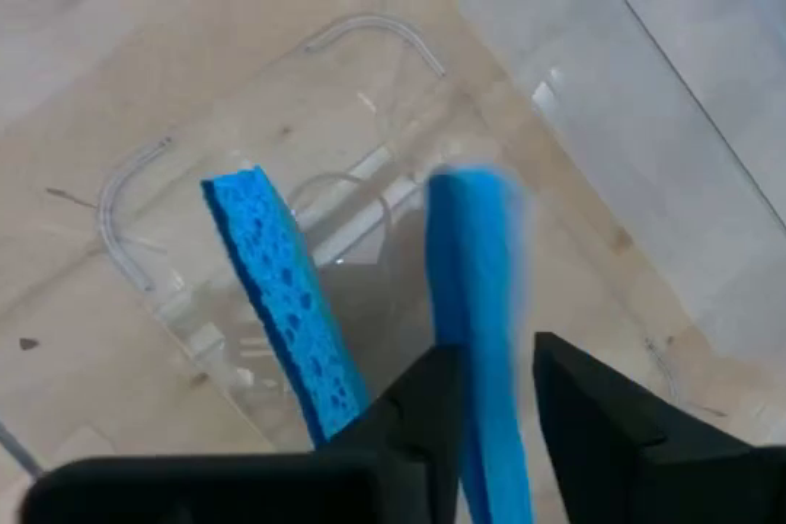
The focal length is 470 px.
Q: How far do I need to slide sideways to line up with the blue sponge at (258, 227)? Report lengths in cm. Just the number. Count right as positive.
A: -6
